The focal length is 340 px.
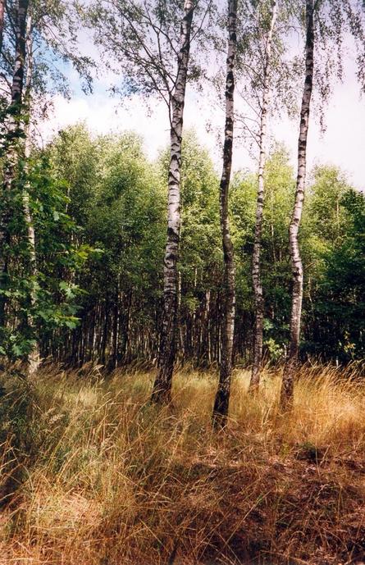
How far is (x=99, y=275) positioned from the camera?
1459 cm

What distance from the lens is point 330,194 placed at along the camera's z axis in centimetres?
2289

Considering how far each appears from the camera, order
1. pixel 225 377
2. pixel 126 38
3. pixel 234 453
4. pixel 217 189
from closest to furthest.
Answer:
pixel 234 453
pixel 225 377
pixel 126 38
pixel 217 189

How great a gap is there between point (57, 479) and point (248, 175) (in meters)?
20.2

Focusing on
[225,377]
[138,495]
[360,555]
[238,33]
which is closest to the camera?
[360,555]

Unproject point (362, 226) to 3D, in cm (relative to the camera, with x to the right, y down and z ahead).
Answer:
(537, -167, 1021)

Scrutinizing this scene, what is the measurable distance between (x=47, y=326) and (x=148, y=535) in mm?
2731

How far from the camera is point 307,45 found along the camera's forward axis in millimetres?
6867

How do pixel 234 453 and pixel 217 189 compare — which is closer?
pixel 234 453

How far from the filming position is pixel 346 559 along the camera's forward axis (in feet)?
8.86

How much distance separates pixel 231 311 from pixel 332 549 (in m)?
3.60

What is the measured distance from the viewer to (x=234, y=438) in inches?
192

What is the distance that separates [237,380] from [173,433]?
5.45 metres

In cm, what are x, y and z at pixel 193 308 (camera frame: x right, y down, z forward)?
(50, 123, 1603)

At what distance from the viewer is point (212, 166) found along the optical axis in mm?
19125

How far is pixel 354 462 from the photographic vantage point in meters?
4.29

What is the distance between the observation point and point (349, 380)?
6.62 meters

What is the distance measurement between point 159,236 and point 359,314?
8105 millimetres

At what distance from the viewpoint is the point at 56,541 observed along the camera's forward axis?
2.61 metres

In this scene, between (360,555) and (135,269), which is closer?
(360,555)

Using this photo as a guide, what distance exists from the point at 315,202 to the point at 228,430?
2052 centimetres

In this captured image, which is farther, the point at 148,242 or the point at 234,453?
the point at 148,242

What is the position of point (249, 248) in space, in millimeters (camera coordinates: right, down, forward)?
(3751, -1876, 19062)
